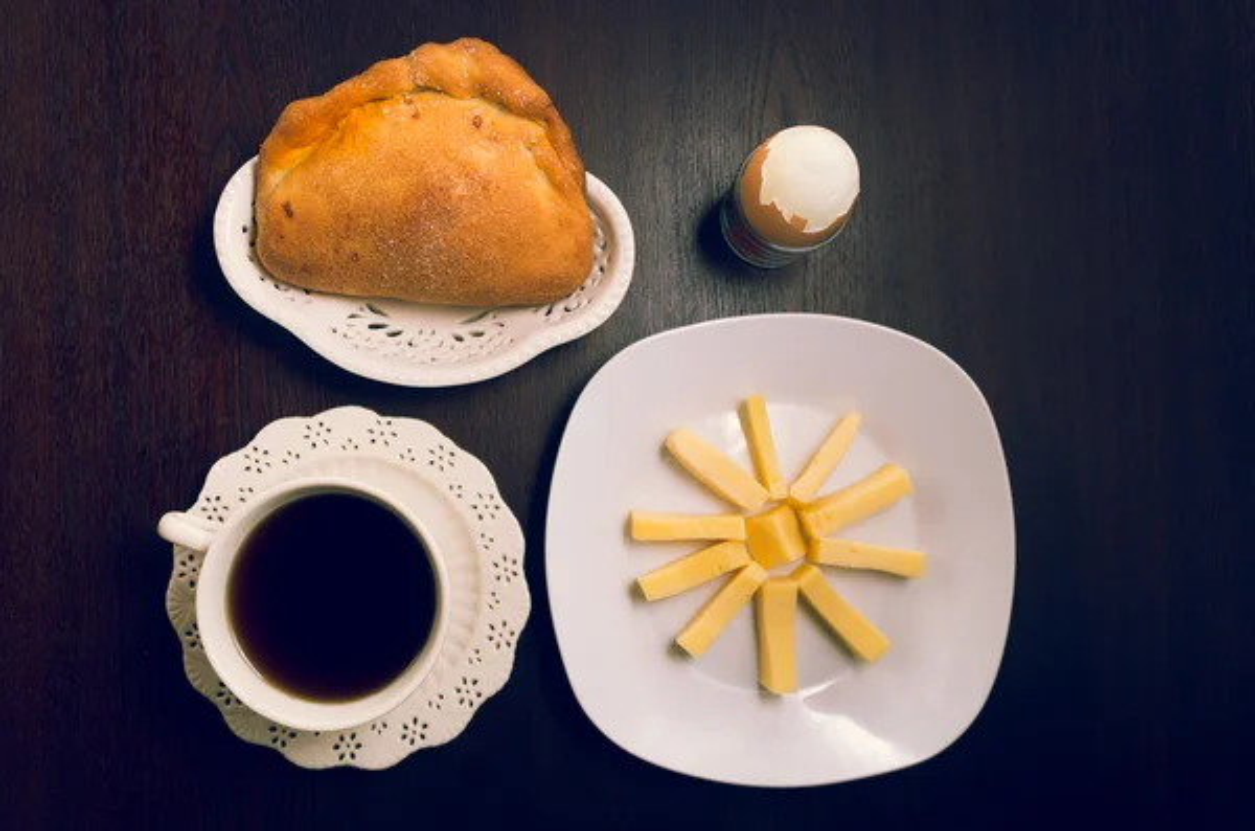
range to the white coffee cup = 43cm
range to the cheese slice at (x=693, y=570) = 50cm
range to the white square plate at (x=726, y=675) = 52cm
range to the baked bread roll = 47cm
range to the white lace-patterned plate at (x=423, y=325) = 49cm
range to the surface at (x=906, y=624) = 53cm
the surface at (x=1011, y=147) depth estimate = 54cm
